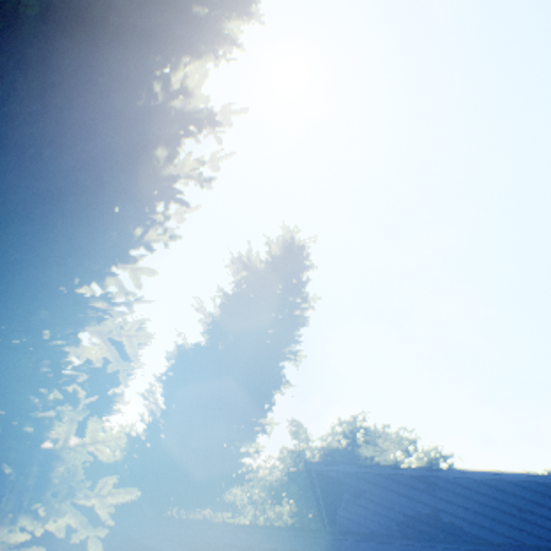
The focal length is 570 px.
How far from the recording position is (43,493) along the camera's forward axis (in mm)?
5123

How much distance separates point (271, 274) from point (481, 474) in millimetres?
23100

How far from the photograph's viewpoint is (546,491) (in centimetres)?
1500

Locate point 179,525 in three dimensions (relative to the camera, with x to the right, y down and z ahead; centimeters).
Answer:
(-100, 261, 549)

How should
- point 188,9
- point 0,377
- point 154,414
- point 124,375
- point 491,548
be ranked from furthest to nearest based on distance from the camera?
point 154,414, point 124,375, point 188,9, point 491,548, point 0,377

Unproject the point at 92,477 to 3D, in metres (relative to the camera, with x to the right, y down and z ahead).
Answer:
(-8.47, 9.39, 24.43)

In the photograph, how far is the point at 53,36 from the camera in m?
6.62

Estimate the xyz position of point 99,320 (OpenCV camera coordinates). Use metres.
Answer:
(-1.85, 0.50, 5.75)

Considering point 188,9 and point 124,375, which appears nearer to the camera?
point 188,9

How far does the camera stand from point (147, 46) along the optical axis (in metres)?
6.75

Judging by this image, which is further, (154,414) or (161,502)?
(154,414)

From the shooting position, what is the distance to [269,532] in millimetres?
5364

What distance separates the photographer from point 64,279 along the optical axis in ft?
25.6

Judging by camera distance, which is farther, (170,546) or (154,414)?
(154,414)

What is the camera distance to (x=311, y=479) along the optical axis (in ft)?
54.6

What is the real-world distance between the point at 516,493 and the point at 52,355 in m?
14.3

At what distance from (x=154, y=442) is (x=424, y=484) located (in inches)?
727

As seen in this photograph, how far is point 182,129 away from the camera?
24.3 feet

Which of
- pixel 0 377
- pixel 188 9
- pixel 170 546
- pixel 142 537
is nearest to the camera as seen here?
pixel 0 377

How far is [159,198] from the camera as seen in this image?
23.2 feet

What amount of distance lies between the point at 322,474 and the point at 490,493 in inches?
178

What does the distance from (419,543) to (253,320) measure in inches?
1184

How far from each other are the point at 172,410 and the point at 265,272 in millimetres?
10133
